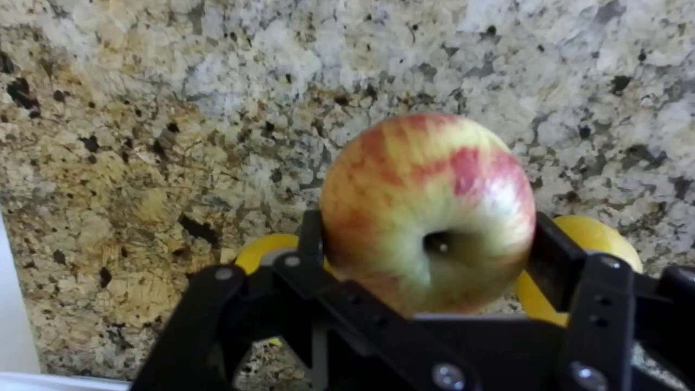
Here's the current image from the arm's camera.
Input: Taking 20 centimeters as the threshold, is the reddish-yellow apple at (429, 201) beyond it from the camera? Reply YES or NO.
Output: NO
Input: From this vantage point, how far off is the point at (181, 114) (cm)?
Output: 24.2 centimeters
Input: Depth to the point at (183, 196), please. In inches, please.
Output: 10.3 inches
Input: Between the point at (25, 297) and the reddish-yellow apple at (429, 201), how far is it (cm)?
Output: 34.1 centimeters
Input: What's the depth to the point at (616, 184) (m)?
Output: 0.226 meters
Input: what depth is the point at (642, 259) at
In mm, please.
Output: 239 millimeters
